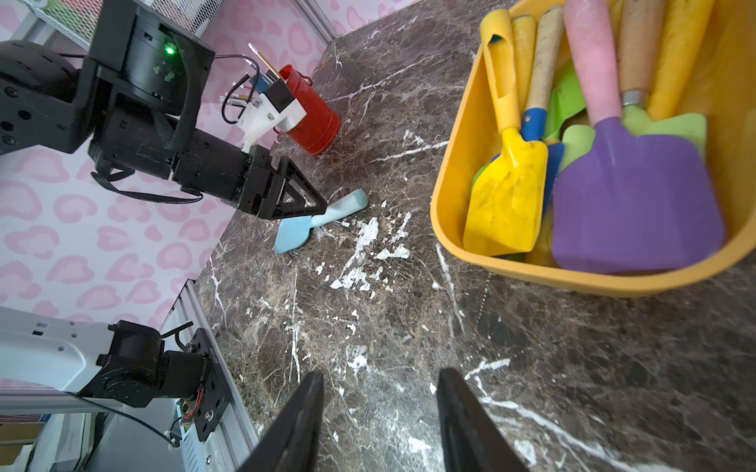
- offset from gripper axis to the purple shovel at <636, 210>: Right: 15.2 cm, then up: 3.2 cm
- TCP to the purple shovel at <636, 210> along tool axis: 8.3 cm
